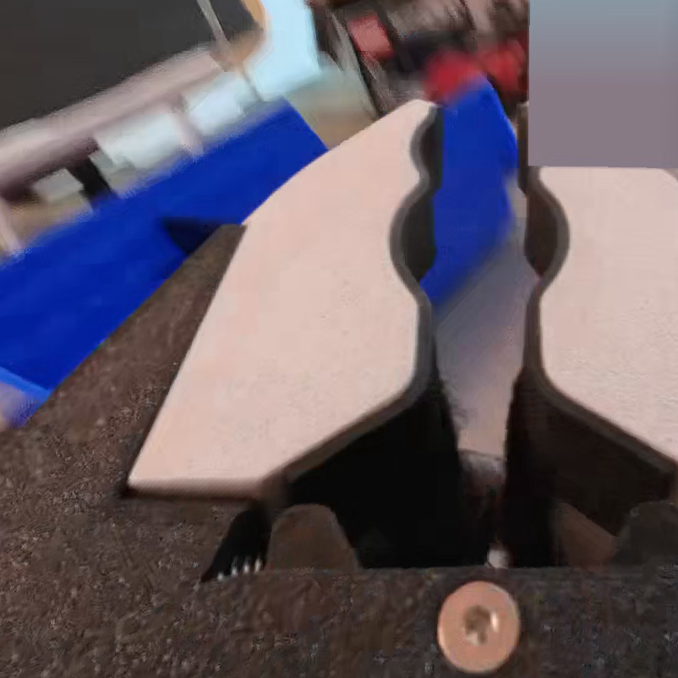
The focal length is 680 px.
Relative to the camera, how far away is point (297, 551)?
66 mm

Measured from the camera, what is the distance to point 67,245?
0.466 meters

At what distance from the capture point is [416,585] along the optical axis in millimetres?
59

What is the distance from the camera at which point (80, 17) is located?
18.51 inches

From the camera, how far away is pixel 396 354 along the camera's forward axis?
0.079 meters

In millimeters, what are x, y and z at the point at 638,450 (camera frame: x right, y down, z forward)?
(29, 10, 66)

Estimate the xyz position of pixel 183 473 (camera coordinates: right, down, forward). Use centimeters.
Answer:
(-1.4, 1.1, 7.4)

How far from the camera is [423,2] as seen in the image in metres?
0.587

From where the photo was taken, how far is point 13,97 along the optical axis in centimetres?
45.1

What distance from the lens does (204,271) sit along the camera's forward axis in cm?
9.4

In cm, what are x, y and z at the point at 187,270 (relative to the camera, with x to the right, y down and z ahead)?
(-1.9, -1.0, 9.4)

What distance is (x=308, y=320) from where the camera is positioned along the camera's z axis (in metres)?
0.085

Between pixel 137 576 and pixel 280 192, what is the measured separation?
0.176 feet
